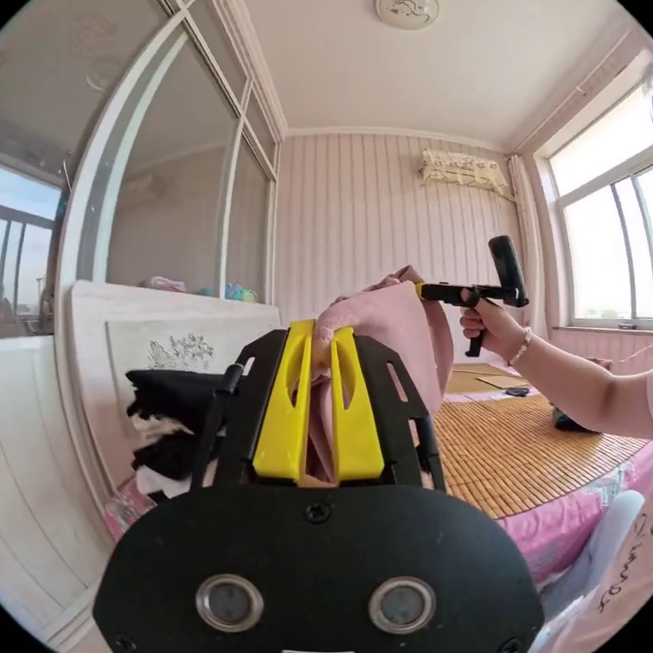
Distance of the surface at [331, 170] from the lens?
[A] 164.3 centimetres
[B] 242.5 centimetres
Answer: B
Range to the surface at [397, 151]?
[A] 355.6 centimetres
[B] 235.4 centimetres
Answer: B
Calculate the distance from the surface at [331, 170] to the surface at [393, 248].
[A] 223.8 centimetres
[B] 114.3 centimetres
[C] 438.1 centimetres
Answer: B
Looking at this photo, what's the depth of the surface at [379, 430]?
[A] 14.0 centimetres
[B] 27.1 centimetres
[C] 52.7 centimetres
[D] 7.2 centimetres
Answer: D
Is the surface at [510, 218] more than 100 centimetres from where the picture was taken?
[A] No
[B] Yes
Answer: B
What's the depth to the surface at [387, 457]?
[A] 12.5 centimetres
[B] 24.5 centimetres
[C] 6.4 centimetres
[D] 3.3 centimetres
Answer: C
